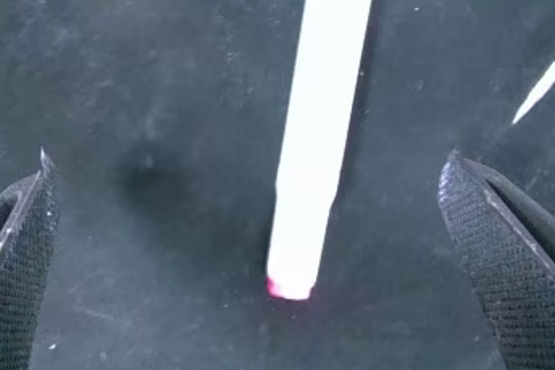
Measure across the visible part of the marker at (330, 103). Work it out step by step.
True span ≈ 1.8 cm
Opposite edges: (290, 97), (352, 107)
Span in the image = √((352 − 290)² + (107 − 97)²) = 63 px
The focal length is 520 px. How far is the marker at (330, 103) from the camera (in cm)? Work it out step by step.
Distance = focal length × true span ÷ span in the image = 520 × 1.8 ÷ 63 = 14.9 cm
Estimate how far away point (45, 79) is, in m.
0.15
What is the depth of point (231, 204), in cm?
15.4
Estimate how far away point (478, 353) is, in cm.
15.8
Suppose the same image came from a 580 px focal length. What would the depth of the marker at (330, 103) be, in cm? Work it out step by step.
Distance = focal length × true span ÷ span in the image = 580 × 1.8 ÷ 63 = 16.6 cm
